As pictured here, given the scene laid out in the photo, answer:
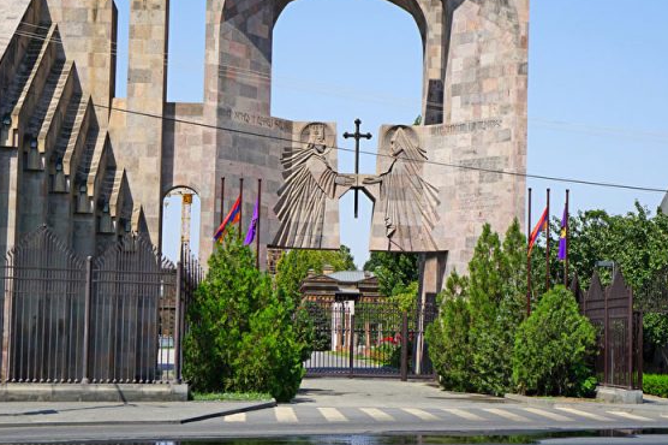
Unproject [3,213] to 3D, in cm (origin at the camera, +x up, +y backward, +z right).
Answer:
(20, -2712, -744)

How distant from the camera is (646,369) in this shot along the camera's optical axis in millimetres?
43994

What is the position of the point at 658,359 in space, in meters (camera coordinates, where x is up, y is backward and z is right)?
(-4.94, -44.88, 11.80)

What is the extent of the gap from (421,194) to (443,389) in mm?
9536

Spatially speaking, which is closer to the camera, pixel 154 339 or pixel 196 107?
pixel 154 339

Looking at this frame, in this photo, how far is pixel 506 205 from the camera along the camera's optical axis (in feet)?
132

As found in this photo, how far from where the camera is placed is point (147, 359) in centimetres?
2876

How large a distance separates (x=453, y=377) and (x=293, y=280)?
923 centimetres

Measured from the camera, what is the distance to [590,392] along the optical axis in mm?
30093

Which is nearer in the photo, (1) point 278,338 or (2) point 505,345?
(1) point 278,338

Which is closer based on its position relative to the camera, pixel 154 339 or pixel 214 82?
pixel 154 339

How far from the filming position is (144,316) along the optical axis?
25.7m

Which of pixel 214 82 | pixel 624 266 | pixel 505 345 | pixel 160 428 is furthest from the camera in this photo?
pixel 624 266

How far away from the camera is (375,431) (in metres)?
19.6

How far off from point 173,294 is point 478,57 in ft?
63.1

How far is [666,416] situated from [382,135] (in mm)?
20103

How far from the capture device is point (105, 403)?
76.7 ft

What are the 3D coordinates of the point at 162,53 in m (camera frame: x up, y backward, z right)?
(5.45, -38.90, -5.53)

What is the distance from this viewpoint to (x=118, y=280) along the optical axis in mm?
24344

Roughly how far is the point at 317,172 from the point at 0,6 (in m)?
13.6

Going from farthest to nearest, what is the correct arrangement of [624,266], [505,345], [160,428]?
[624,266] → [505,345] → [160,428]

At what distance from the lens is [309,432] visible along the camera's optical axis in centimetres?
1909

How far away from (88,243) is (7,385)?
912 centimetres
